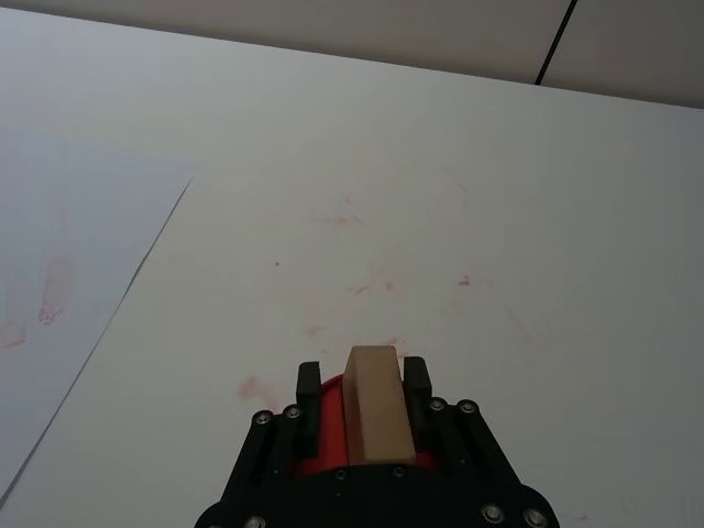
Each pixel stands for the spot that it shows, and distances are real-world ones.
Prompt: Pixel column 671, row 105 is how far from pixel column 47, row 490?
Response: About 50.1 cm.

Prompt: For this photo, is pixel column 603, row 355 or pixel column 47, row 490 closer to the camera?
Response: Pixel column 47, row 490.

Prompt: what depth is the stamp at pixel column 375, row 405 at
Response: About 14.5 cm.

